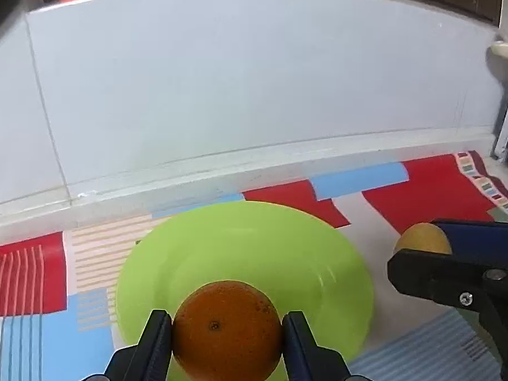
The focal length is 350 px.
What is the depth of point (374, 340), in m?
0.253
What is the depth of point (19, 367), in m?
0.232
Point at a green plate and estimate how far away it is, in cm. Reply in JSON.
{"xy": [321, 245], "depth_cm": 32.2}
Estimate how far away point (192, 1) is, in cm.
26.0
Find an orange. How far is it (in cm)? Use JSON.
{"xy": [226, 337], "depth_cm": 10.1}
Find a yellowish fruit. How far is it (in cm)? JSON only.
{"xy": [419, 237], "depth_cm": 13.1}
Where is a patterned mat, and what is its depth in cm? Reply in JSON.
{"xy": [29, 278], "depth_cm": 30.4}
